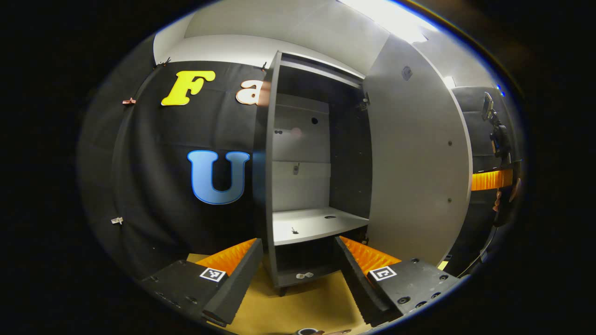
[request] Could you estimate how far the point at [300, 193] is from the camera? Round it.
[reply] 25 inches
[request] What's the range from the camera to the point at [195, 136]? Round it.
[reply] 23 inches
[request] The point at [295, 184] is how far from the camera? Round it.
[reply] 25 inches
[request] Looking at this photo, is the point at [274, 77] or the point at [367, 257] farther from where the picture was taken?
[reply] The point at [274, 77]
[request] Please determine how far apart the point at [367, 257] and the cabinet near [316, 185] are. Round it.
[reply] 23 inches
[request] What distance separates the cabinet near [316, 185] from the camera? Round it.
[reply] 26 inches
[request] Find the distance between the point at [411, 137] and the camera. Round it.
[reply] 12 inches
